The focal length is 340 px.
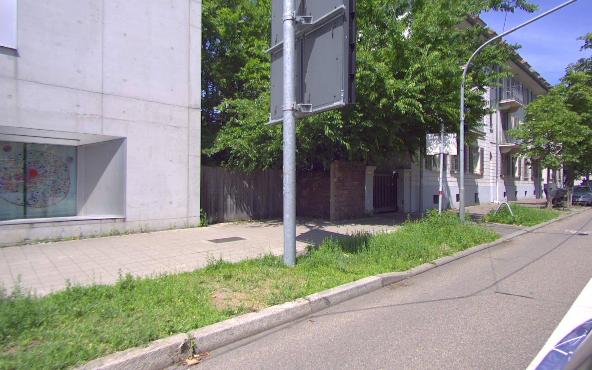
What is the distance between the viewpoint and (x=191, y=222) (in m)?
10.5

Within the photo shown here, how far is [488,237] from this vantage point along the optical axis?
967 centimetres

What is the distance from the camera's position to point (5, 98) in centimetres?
741

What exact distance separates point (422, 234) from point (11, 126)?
10.1m

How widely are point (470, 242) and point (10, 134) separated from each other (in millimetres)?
11343

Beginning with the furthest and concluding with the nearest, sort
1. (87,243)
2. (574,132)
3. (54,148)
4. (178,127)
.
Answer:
(574,132)
(178,127)
(54,148)
(87,243)

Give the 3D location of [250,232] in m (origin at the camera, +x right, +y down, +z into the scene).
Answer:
(-1.26, 1.28, 9.61)

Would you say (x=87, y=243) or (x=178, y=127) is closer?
(x=87, y=243)

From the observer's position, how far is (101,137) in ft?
29.0

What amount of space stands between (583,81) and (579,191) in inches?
282

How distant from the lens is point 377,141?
11263 mm

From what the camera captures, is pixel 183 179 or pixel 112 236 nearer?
pixel 112 236

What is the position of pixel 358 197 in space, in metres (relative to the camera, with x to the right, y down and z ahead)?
(2.46, 0.46, 13.58)

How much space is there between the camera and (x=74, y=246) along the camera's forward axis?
7.49 m

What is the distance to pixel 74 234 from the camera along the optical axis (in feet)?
27.3

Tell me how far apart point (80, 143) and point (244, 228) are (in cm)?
491

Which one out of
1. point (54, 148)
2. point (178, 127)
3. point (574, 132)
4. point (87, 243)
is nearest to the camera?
point (87, 243)

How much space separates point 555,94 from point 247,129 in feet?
58.5

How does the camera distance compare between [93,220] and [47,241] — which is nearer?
[47,241]

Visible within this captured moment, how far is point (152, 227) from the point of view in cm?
966

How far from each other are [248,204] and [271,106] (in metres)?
5.83

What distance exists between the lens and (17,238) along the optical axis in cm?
758

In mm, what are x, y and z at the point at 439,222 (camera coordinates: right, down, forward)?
(4212, 1055, 10200)
